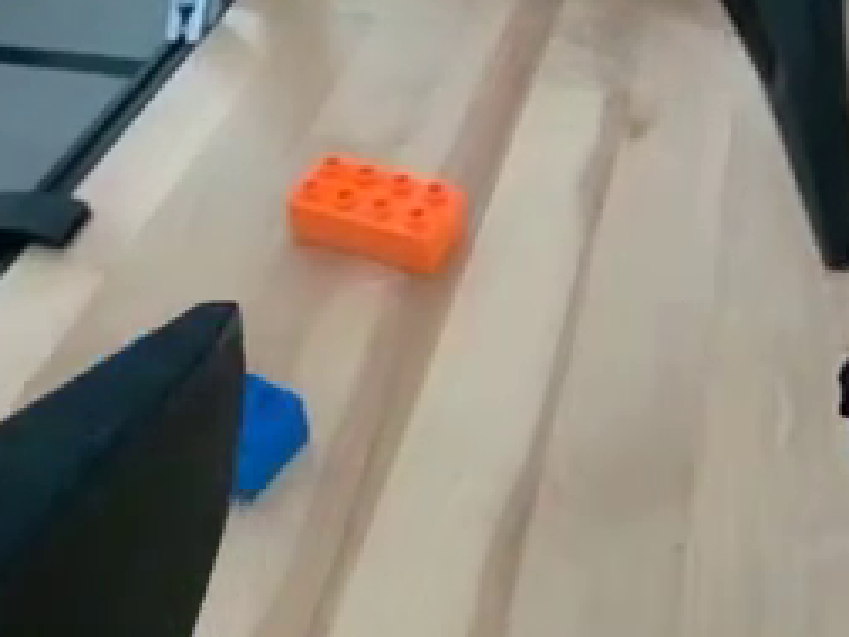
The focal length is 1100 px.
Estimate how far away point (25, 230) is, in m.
0.442
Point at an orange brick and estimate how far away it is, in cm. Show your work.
Pixel: (379, 214)
Edges: (296, 191), (459, 234)
Span in the image = √((459 - 296)² + (234 - 191)²) = 169 px
Real span ≈ 6.6 cm
Depth = focal length × real span / span in the image = 1100 × 6.6 / 169 = 43.0 cm
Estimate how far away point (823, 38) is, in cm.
19.5
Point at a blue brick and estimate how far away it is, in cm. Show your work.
Pixel: (274, 416)
Edges: (268, 483), (279, 386)
Span in the image = √((279 - 268)² + (483 - 386)²) = 98 px
Real span ≈ 3.0 cm
Depth = focal length × real span / span in the image = 1100 × 3.0 / 98 = 33.7 cm
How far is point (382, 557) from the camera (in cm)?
31.5
